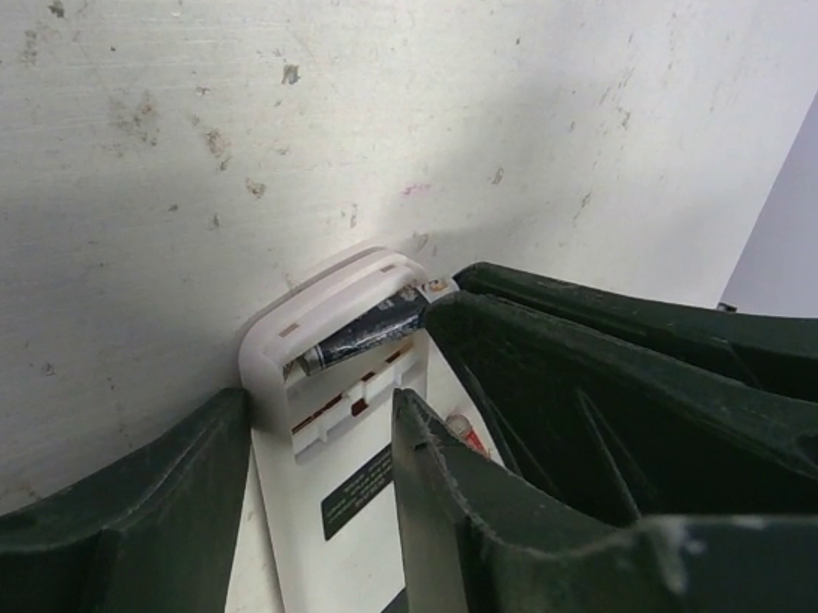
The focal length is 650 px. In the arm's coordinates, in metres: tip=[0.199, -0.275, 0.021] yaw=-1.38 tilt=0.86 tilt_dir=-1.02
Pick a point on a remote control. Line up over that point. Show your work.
Remote control: at (337, 588)
Where the gripper would land: (317, 397)
Offset right in the image ≈ 0.004 m
Offset up in the image ≈ -0.078 m
Image right, in the arm's axes = (cos(yaw), sin(yaw)) = (cos(-1.38), sin(-1.38)) = (0.190, -0.982)
Image up, in the arm's axes = (-sin(yaw), cos(yaw)) = (0.982, 0.190)
Move = offset right · image right + offset up · image up = 0.004 · (0.190, -0.982) + (-0.078) · (0.982, 0.190) = (-0.076, -0.019) m
Goal = tip + move = (0.199, -0.275) + (-0.076, -0.019) = (0.123, -0.294) m
Distance to move = √((-0.076)² + (-0.019)²) = 0.078 m
Lined up before the move (within 0.02 m)? 0.078 ≥ 0.02, so no
